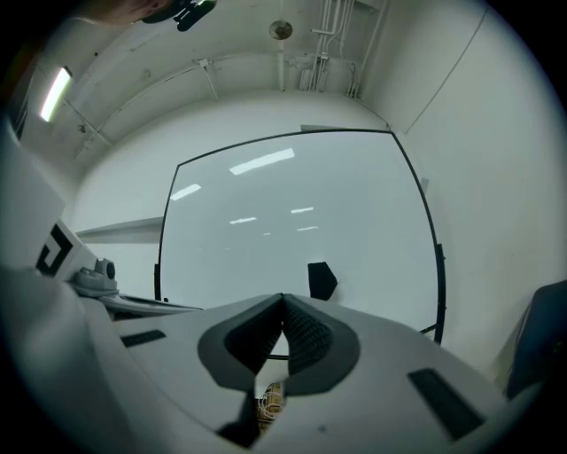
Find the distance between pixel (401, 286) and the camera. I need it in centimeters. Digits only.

33.1

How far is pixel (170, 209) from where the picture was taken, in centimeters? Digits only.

54.6

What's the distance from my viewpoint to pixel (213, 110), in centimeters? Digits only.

107.2

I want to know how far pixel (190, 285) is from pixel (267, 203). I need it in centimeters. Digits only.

43.9

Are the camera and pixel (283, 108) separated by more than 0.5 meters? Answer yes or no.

Yes.

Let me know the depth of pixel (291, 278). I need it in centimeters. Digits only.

39.1

